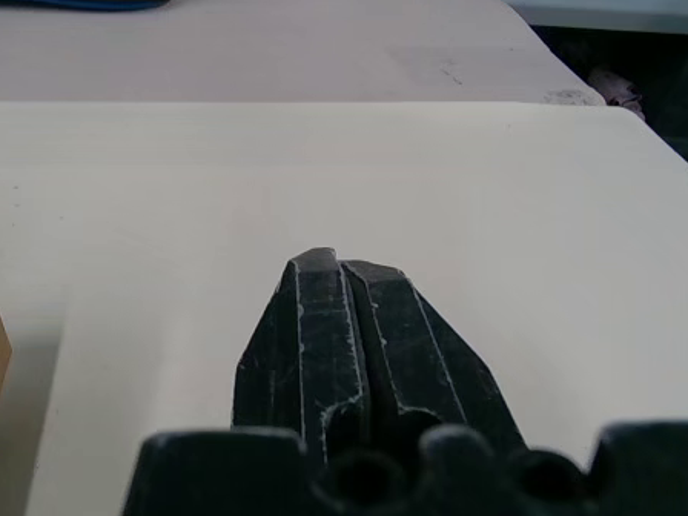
> Would you say pixel (353, 347) is behind pixel (590, 383), depth-wise, from the camera's view?
[A] Yes
[B] No
B
> what is the distance from camera to pixel (627, 120) minus the distance to pixel (86, 261)
[A] 39.3 cm
[B] 11.5 cm
[C] 21.3 cm
B
> Find the depth of pixel (364, 320).
[A] 15.7 cm
[B] 7.6 cm
[C] 10.9 cm
[D] 5.3 cm
B
> Is the gap between the camera and pixel (327, 407) smaller than 9 cm?
[A] Yes
[B] No
A
> what depth is pixel (26, 307) at
[A] 35.6 cm
[B] 17.8 cm
[C] 8.9 cm
B
